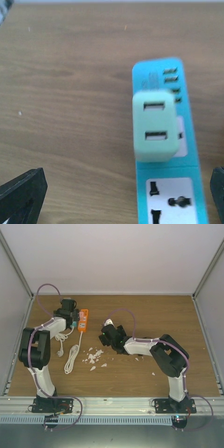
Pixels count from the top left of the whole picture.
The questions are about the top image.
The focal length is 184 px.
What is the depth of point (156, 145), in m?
0.11
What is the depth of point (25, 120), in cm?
21.8
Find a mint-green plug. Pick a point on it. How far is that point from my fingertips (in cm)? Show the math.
Where the fingertips would meet: at (128, 179), depth ≈ 9.5 cm
Mint-green plug: at (154, 126), depth ≈ 11.8 cm
Ahead = object depth - fingertip depth = 11.8 - 9.5 = 2.3 cm
Right of the fingertips ≈ 1.7 cm
Down from the fingertips ≈ -2.6 cm
Straight-line distance = √(ahead² + right² + down²) = √(2.3² + 1.7² + (-2.6)²) = 3.9 cm
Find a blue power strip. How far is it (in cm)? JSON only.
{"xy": [153, 74], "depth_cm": 17.5}
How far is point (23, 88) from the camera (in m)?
0.24
